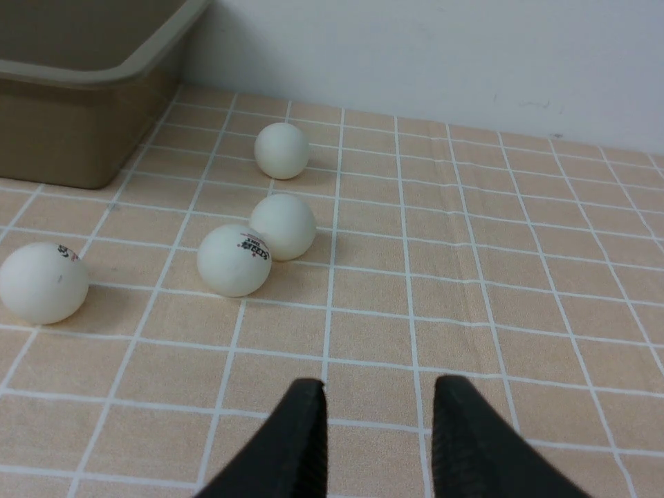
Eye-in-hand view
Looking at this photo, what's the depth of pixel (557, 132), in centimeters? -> 58.2 centimeters.
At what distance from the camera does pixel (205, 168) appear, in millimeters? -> 465 millimeters.
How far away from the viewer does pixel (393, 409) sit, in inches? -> 12.0 inches.
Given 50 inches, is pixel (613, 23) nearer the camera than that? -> Yes.
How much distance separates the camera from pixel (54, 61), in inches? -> 21.6 inches.
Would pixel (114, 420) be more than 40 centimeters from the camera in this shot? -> No.
